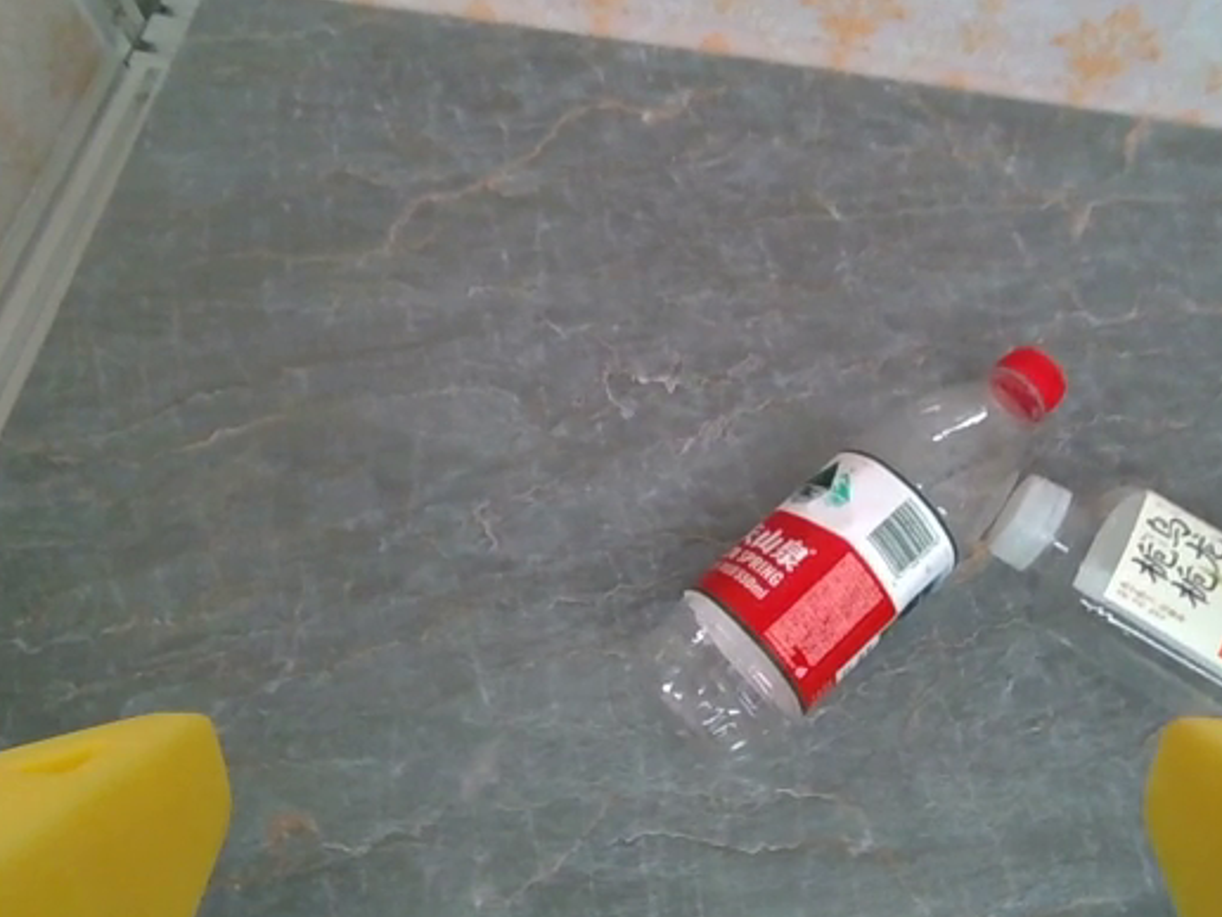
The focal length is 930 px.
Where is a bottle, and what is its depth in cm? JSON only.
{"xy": [792, 607], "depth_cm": 34.8}
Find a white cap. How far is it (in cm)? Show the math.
Position in the image: (1024, 531)
Opposite edges: (1009, 562), (1049, 481)
Size in the image = sqrt((1049 - 1009)^2 + (562 - 481)^2) = 90 px
Physical size ≈ 3.8 cm
Distance from the camera = focal length * physical size / size in the image = 930 * 3.8 / 90 = 39.3 cm
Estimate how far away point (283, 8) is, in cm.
53.3
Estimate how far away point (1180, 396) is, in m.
0.467
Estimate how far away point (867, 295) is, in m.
0.479
